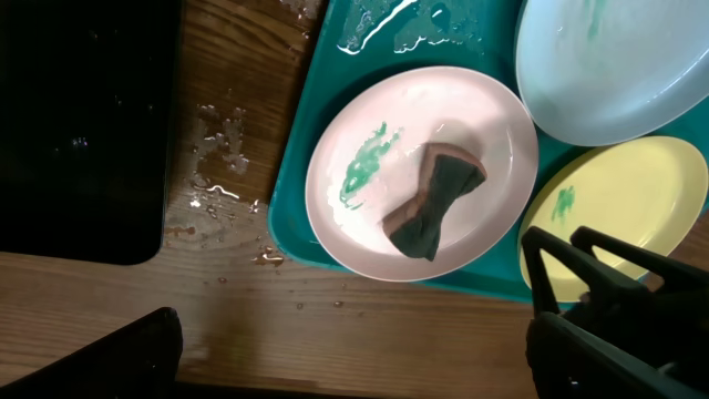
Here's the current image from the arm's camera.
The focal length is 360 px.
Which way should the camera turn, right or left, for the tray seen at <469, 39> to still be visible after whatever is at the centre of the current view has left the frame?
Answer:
right
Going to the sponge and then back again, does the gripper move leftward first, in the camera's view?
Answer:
no
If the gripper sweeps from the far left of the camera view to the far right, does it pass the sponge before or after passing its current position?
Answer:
after
